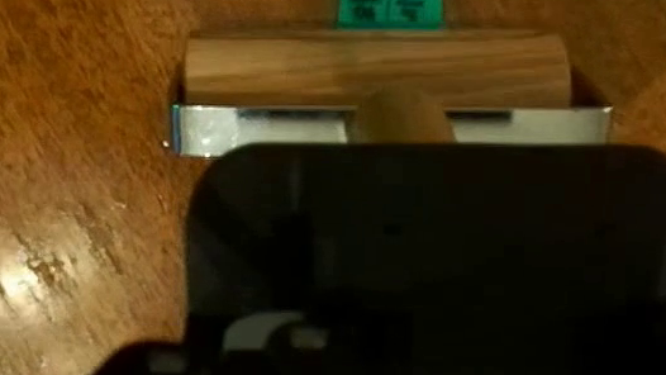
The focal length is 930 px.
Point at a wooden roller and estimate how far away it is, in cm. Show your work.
Pixel: (408, 77)
Endpoints: (184, 85), (570, 85)
Size in pixels = 570 - 184 = 386 px
True size ~ 10.1 cm
Distance = focal length * true size / size in pixels = 930 * 10.1 / 386 = 24.3 cm
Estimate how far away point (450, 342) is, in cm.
14.3
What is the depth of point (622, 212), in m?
0.14
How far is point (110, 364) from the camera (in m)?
0.12
